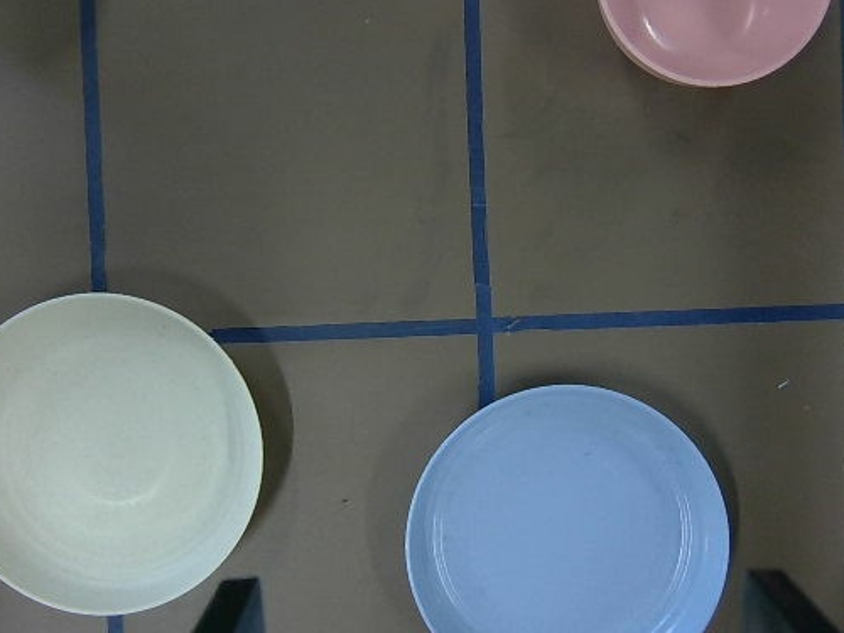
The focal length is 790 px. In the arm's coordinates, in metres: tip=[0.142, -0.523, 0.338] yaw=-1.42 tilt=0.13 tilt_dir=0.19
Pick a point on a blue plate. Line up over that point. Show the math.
Blue plate: at (568, 541)
Where the gripper would land: (463, 410)
Gap right in the image ~ 0.065 m
Gap up in the image ~ -0.086 m
Image right, in the arm's axes = (cos(yaw), sin(yaw)) = (cos(-1.42), sin(-1.42)) = (0.150, -0.989)
Image up, in the arm's axes = (-sin(yaw), cos(yaw)) = (0.989, 0.150)
Move = gap right * image right + gap up * image up = 0.065 * (0.150, -0.989) + (-0.086) * (0.989, 0.150) = (-0.075, -0.077) m
New position = tip + move = (0.142, -0.523) + (-0.075, -0.077) = (0.067, -0.600) m
Distance to move = sqrt((-0.075)**2 + (-0.077)**2) = 0.107 m
Lined up before moving (within 0.02 m)? 0.107 >= 0.02, so no
